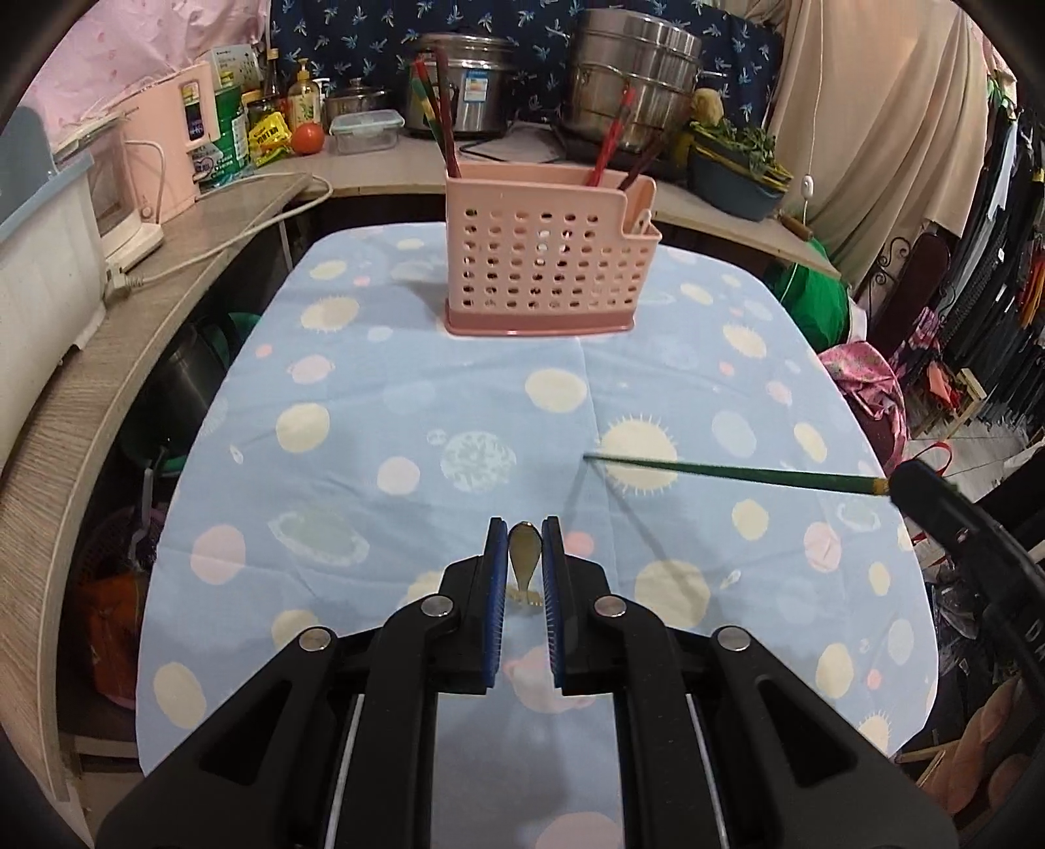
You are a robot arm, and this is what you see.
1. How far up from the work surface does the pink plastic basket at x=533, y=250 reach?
approximately 143 millimetres
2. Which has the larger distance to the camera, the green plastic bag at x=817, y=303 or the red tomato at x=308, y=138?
the green plastic bag
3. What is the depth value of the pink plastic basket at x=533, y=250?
approximately 297 millimetres
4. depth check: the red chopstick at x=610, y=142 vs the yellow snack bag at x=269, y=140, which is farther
the yellow snack bag
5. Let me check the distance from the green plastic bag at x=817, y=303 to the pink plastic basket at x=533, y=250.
approximately 902 millimetres
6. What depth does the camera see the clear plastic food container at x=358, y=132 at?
approximately 571 millimetres
